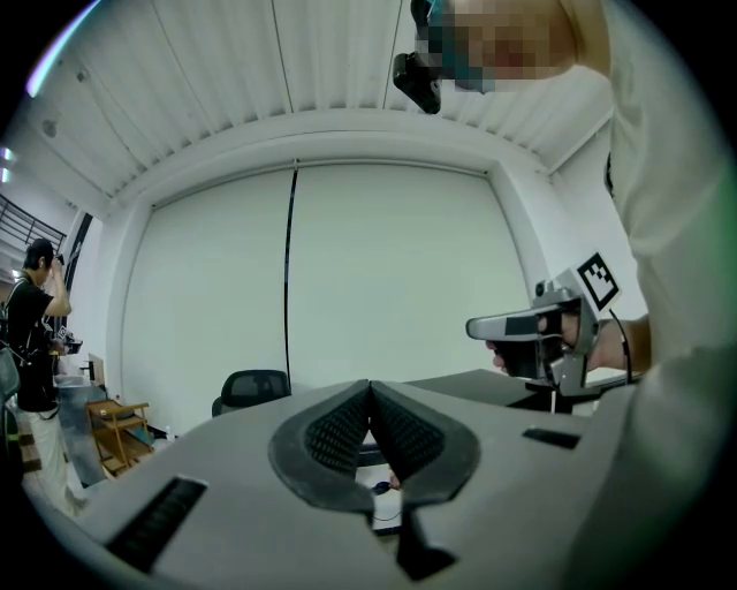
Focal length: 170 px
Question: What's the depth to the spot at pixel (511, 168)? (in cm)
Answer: ~119.6 cm.

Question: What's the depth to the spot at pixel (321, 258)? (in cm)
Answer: ~102.1 cm.

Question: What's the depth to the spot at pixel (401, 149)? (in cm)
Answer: ~117.0 cm.

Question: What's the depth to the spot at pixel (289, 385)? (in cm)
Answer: ~75.9 cm.

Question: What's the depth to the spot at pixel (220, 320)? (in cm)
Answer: ~88.1 cm.

